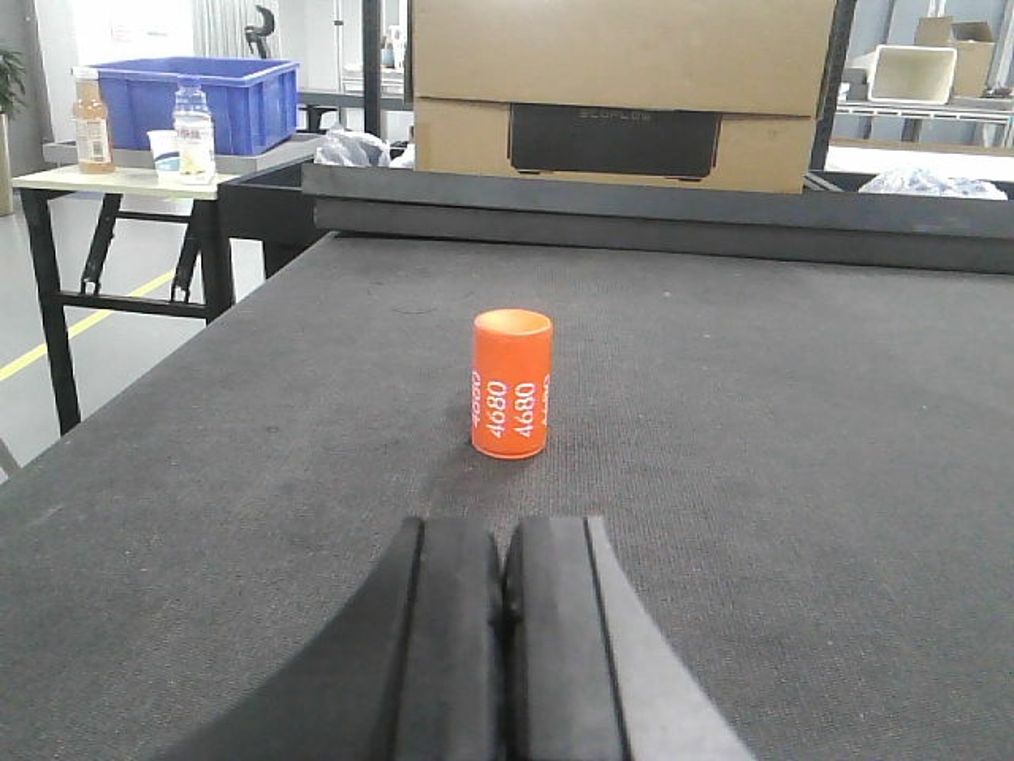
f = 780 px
> Does the orange can fit in 0.088 metres of space side to side?
Yes
> Say how far the orange can is from the blue bin. Use m. No need to be exact. Just the number.
1.3
